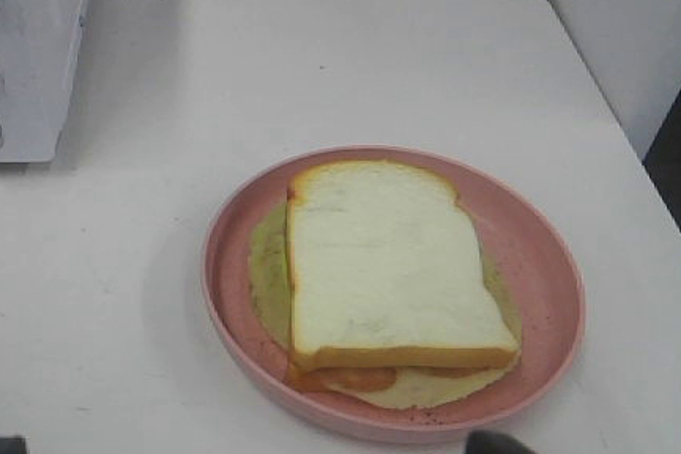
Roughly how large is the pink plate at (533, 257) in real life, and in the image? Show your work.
Real span ≈ 20.5 cm
Edge pixels: (205, 294), (582, 294)
Span in pixels = 582 − 205 = 377 px
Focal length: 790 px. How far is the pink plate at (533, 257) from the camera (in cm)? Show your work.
Depth = focal length × real span / span in pixels = 790 × 20.5 / 377 = 43.0 cm
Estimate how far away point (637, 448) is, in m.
0.40
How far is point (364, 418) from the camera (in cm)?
39.5
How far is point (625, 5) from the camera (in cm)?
57.5
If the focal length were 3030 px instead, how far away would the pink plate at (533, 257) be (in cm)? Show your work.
Depth = focal length × real span / span in pixels = 3030 × 20.5 / 377 = 164.8 cm
